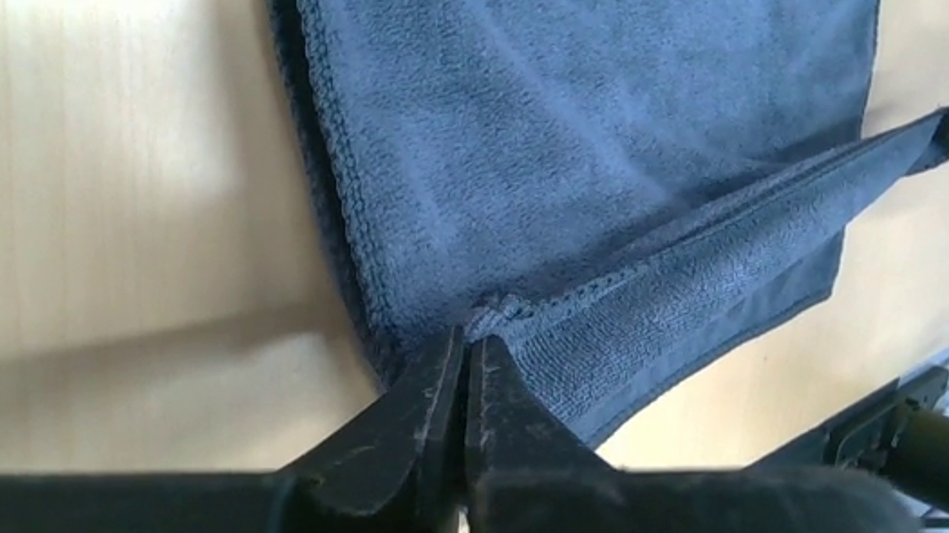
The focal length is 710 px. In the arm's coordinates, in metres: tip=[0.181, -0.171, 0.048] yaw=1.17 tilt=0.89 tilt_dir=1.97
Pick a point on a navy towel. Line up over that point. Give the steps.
Navy towel: pixel (577, 49)
Going straight down, the gripper lands at: (392, 308)
Gap right in the image ≈ 0.068 m
Gap up in the image ≈ 0.059 m
Image right, in the arm's axes = (cos(yaw), sin(yaw)) = (cos(1.17), sin(1.17)) = (0.390, 0.921)
Image up, in the arm's axes = (-sin(yaw), cos(yaw)) = (-0.921, 0.390)
Move = gap right × image right + gap up × image up = 0.068 × (0.390, 0.921) + 0.059 × (-0.921, 0.390) = (-0.028, 0.086) m
New position = tip + move = (0.181, -0.171) + (-0.028, 0.086) = (0.153, -0.085) m
Distance to move = √((-0.028)² + 0.086²) = 0.090 m
Lined up before moving (within 0.02 m)? 0.090 ≥ 0.02, so no
